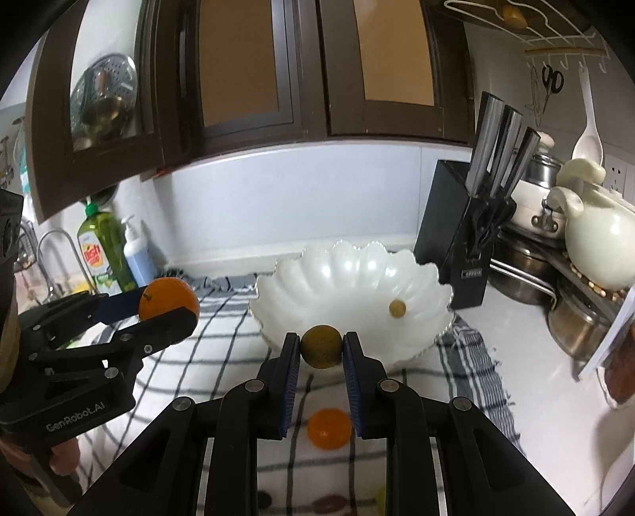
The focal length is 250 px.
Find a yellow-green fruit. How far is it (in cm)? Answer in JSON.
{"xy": [320, 344], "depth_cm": 11.6}
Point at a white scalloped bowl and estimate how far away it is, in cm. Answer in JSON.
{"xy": [345, 287], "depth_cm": 43.5}
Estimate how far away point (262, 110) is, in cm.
48.2
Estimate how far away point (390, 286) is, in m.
0.409
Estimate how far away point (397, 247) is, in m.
0.498
